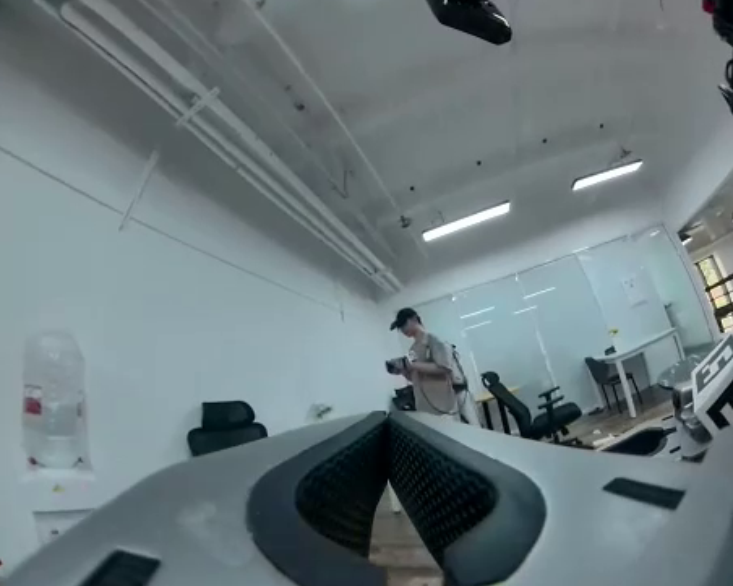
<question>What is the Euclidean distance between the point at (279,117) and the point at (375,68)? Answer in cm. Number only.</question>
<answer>108.0</answer>
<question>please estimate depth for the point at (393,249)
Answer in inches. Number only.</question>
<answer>182.2</answer>
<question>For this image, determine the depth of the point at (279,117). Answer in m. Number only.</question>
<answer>1.781</answer>
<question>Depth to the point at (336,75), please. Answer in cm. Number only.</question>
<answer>192.0</answer>
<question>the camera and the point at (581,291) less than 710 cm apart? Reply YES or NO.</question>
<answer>YES</answer>
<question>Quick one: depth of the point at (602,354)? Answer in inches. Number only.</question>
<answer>103.9</answer>
